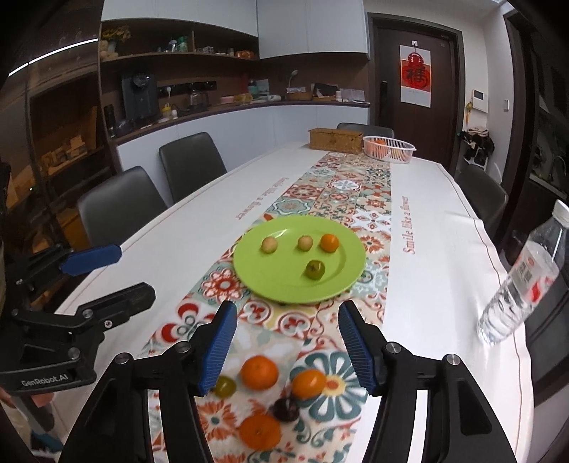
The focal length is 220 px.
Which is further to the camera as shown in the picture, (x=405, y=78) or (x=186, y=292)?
(x=405, y=78)

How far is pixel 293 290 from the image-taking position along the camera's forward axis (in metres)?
0.30

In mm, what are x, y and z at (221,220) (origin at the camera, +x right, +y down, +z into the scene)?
(-156, -57, 491)

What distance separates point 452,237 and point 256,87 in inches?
93.49

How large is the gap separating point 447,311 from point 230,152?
1522mm

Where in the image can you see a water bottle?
[523,281]

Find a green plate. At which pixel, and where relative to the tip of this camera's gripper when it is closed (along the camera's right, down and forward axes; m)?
(349,281), offset (0.085, 0.014, 0.169)

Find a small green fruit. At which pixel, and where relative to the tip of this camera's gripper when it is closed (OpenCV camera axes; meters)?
(225, 386), offset (-0.065, 0.108, 0.056)

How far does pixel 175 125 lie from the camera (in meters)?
0.95

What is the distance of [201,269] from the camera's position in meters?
0.36

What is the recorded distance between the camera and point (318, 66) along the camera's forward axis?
62.55 inches

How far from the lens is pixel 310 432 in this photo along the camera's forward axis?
0.519 feet

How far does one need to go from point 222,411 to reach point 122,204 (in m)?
0.86

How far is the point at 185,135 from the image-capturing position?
103.1 cm

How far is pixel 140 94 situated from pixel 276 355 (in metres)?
1.58

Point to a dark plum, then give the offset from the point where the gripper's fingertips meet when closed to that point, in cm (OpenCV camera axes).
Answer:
[286,407], offset (-0.3, 11.8, 3.9)

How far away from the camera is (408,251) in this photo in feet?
1.21

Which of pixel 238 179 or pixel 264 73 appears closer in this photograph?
pixel 238 179

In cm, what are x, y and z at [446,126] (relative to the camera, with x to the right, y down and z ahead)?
(162.9, -121.5, 156.1)

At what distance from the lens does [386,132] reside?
106.5 centimetres
